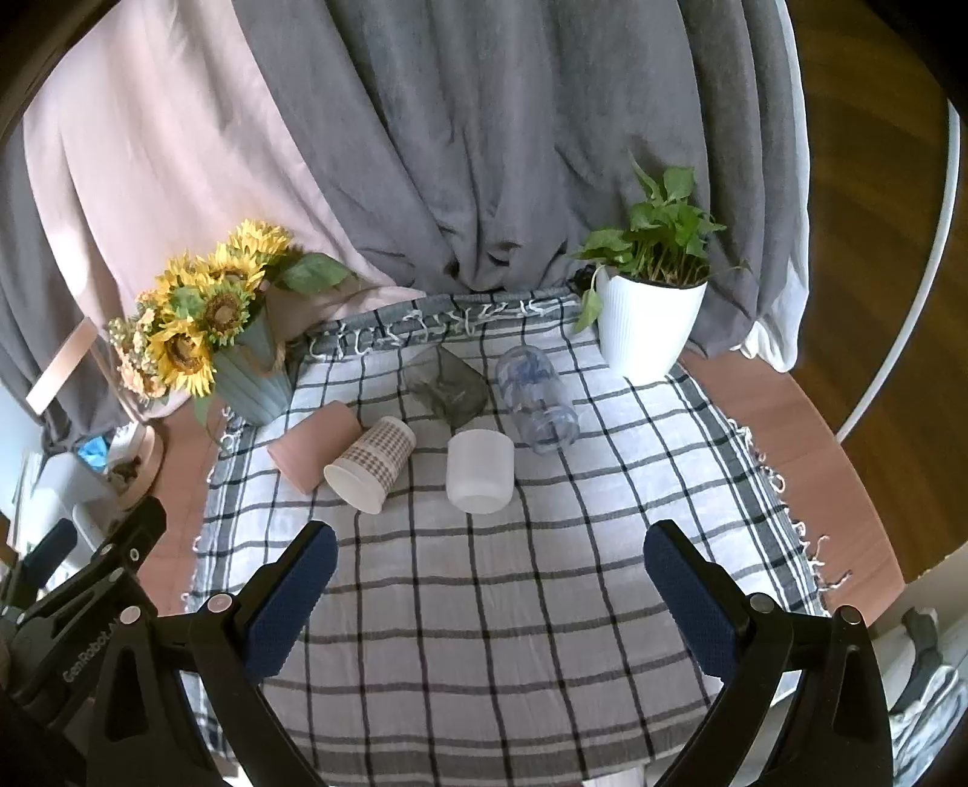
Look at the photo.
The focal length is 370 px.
<question>Looking at the white frosted cup seen at (x=478, y=454), how wide is it? Answer in cm. Roughly is fine.</question>
<answer>6 centimeters.</answer>
<question>Compute the depth of the green plant seen at (x=660, y=247) in camera coordinates. Answer in cm. Roughly is fine.</question>
<answer>38 centimeters.</answer>
<question>Could you estimate how far the white frosted cup seen at (x=478, y=454) is from the camera? Answer in cm. Roughly is fine.</question>
<answer>35 centimeters.</answer>
<question>In this picture, how far from the camera is the white plant pot seen at (x=647, y=321)? Answer in cm. Roughly is fine.</question>
<answer>39 centimeters.</answer>
